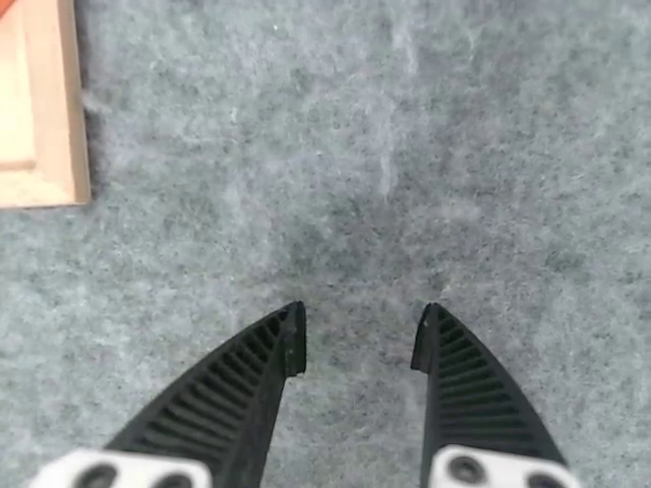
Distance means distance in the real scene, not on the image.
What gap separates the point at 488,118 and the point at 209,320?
4.02 inches

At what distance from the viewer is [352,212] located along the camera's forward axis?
0.14 m

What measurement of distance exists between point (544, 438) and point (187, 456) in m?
0.06

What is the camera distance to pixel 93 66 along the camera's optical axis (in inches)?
5.09

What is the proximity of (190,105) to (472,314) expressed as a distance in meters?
0.10

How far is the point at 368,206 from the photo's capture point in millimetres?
136

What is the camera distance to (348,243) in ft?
0.45

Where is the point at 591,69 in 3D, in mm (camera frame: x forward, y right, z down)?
(137, 76, -52)

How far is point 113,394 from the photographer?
0.444 ft

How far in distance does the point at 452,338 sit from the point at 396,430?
0.04m

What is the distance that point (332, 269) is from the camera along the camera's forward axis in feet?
0.45

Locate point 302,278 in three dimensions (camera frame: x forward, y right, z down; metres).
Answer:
(0.136, -0.010, 0.010)

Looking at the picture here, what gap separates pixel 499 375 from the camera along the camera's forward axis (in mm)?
102

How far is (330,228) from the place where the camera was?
0.14 m

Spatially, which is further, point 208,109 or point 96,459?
point 208,109

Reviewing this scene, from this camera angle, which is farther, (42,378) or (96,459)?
(42,378)

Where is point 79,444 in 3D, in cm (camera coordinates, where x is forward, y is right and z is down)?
(13.6, -7.6, 5.9)

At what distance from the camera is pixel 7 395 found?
0.439ft

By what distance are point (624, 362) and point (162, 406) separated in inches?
5.32

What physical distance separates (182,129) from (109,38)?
1.25 inches
